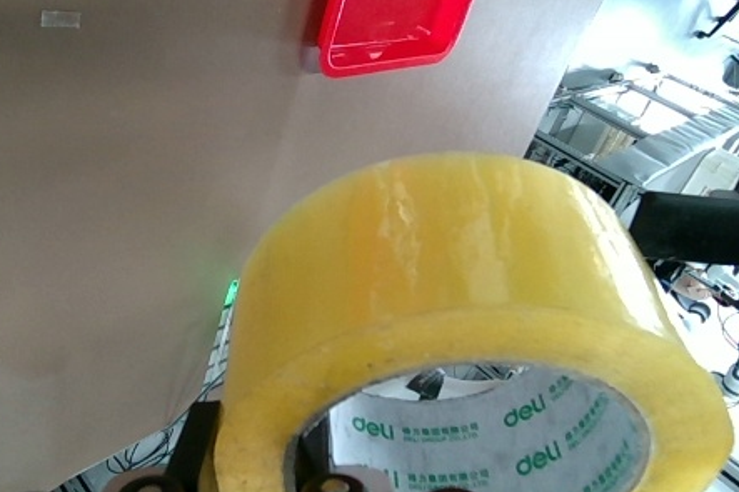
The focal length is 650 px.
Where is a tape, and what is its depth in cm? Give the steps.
Position in the image: (471, 262)
Edge pixels: (231, 351), (693, 361)
Size in the image = √((693 − 231)² + (361 − 351)²) = 462 px
Real size ≈ 8.8 cm
Depth = focal length × real size ÷ size in the image = 650 × 8.8 ÷ 462 = 12.4 cm
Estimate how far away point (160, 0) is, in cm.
54.8
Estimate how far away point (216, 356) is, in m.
0.949
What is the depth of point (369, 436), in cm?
18.7
